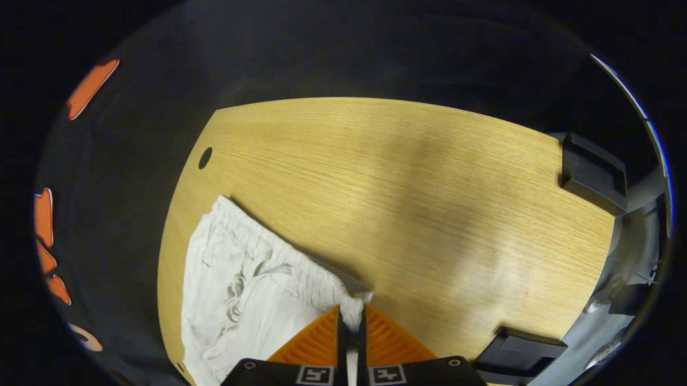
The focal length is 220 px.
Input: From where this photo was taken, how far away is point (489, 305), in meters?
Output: Around 0.114m
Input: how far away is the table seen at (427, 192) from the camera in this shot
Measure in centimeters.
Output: Around 17.5cm
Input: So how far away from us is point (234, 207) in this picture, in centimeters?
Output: Around 25.3cm
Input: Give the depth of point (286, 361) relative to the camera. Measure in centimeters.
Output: Around 6.3cm
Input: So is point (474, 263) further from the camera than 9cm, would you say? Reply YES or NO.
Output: YES
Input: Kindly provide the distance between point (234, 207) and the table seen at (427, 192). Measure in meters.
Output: Around 0.229m
